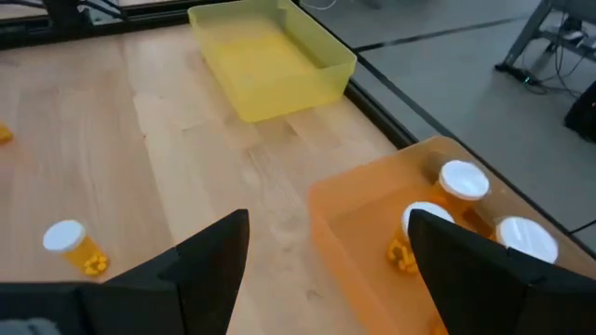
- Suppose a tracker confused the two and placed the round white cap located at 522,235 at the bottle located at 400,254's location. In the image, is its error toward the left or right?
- Left
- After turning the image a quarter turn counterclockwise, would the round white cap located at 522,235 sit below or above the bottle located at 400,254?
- Above
